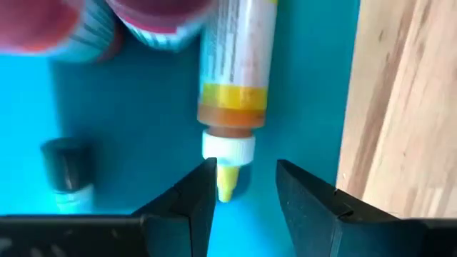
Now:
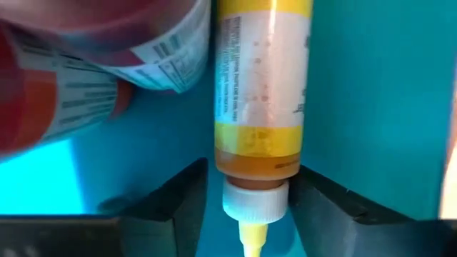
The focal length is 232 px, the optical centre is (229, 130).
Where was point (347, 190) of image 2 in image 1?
on the gripper
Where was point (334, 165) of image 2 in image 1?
[299, 113]
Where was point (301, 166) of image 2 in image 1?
on the gripper
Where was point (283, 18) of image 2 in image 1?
out of view
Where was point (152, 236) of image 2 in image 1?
on the gripper
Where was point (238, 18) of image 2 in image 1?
out of view
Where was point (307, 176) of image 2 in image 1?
on the gripper
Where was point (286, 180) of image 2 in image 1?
on the gripper
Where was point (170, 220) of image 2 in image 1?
on the gripper
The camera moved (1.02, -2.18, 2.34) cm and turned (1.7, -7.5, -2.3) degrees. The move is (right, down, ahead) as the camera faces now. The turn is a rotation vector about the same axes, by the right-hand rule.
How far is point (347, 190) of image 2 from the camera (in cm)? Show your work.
Same point in image 1: it moves with the camera, so can't triangulate
Depth ≈ 7.4 cm
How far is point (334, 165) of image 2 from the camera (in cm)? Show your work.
Same point in image 1: (299, 113)
Lens distortion: small
With the camera's turn undone = (299, 113) rotated by (-1.7, 7.5, 2.3) degrees = (334, 123)
Shift in y = 123 - 165 = -42 px
Pixels from centre = 123 - 130 = -7 px
Depth = (focal length × move down - pixels from centre × move ahead) / shift = (232 × (-2.18) - (-7) × 2.34) / (-42) = (-505.76 - (-16.38)) / (-42) = -489.38 / (-42) = 11.7 cm
